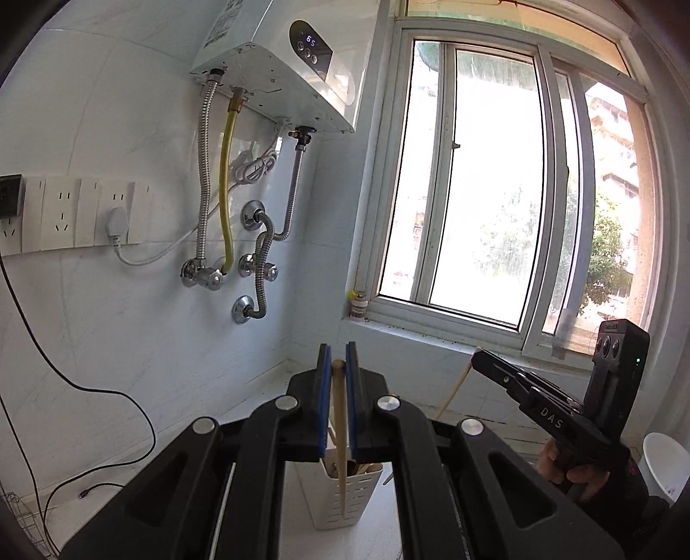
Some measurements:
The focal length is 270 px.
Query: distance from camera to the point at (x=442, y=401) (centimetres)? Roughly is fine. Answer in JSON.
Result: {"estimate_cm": 63}
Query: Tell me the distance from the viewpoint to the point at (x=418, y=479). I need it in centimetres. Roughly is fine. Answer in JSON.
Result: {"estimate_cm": 5}
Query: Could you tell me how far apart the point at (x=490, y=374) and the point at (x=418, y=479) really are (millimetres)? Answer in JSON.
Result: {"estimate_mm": 185}
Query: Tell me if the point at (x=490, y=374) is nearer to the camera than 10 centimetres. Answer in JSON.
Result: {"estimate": false}
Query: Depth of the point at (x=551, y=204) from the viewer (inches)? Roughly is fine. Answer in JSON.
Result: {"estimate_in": 20}
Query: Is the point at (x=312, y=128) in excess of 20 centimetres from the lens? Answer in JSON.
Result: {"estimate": true}
